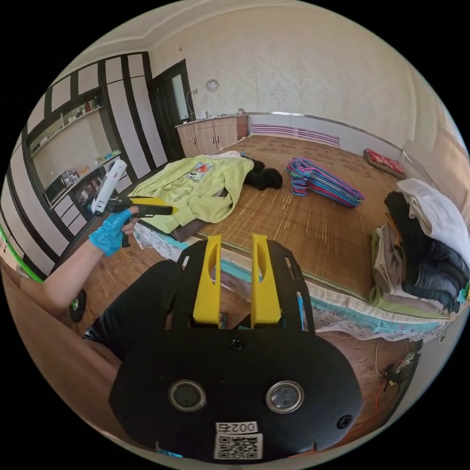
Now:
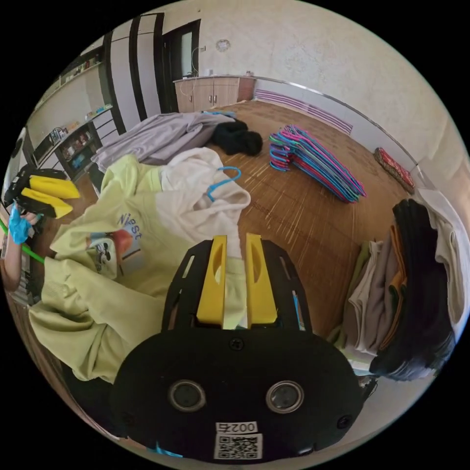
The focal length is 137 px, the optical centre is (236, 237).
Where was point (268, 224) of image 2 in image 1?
[309, 234]
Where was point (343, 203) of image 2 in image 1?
[350, 208]
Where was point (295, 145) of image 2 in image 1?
[309, 175]
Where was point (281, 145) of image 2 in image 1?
[300, 177]
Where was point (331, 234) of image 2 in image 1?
[349, 232]
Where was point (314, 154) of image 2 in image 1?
[323, 179]
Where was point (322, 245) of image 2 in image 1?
[346, 240]
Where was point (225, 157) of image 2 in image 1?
[259, 192]
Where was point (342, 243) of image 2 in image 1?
[358, 236]
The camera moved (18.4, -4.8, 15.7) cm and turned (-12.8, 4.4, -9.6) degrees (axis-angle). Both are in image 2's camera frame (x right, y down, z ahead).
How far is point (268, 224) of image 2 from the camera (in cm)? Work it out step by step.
Match in image 1: (309, 234)
Lens distortion: too large to triangulate
Depth ≈ 38.7 cm
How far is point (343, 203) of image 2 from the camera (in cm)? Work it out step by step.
Match in image 1: (350, 208)
Lens distortion: too large to triangulate
Depth ≈ 48.9 cm
